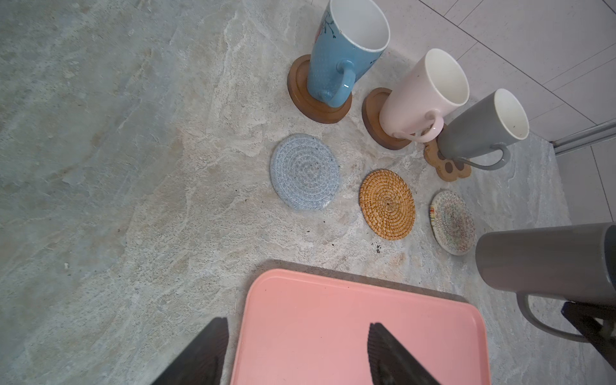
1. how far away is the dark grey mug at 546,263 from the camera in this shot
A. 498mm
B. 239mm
B
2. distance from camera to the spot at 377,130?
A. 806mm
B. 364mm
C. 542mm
B
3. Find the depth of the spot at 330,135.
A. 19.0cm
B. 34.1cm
B
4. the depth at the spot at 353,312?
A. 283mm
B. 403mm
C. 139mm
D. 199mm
A
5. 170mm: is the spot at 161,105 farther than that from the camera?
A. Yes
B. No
A
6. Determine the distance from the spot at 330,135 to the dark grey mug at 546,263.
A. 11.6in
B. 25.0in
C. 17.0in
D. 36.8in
A
